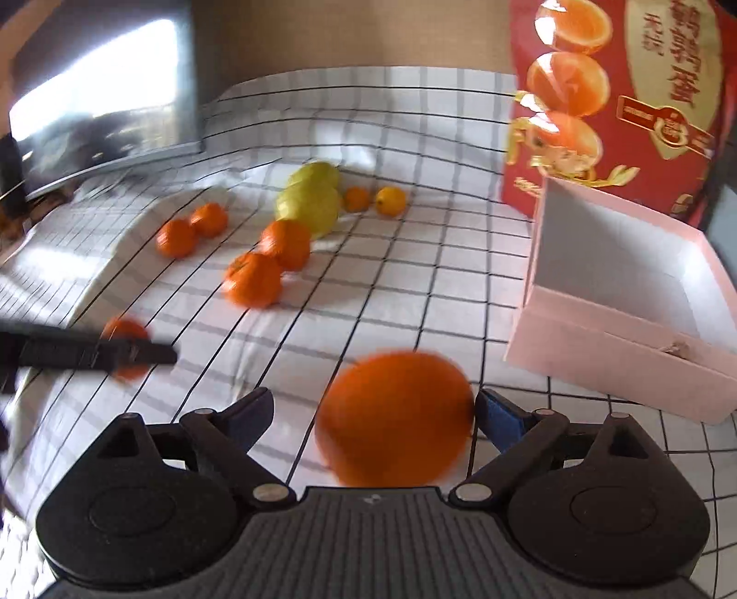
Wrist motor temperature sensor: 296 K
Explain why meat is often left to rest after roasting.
Resting helps the meat hold on to its juices when it is sliced.
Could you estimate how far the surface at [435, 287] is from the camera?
28.4 centimetres.
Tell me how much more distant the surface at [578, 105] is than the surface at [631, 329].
9.3 centimetres.
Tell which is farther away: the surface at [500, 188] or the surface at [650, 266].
The surface at [500, 188].
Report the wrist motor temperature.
The wrist motor temperature is 296 K.
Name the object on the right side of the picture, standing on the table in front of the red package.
It is an open, empty pink box.
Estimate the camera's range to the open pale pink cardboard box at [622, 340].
16.3 centimetres.
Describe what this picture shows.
A black two-fingered gripper is positioned around a round orange fruit on a table covered with a checked cloth, with more orange and yellow-green fruit, an open pink box, a red package and a dark screen beyond it.
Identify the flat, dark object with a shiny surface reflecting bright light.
It is a screen, like a monitor or television.
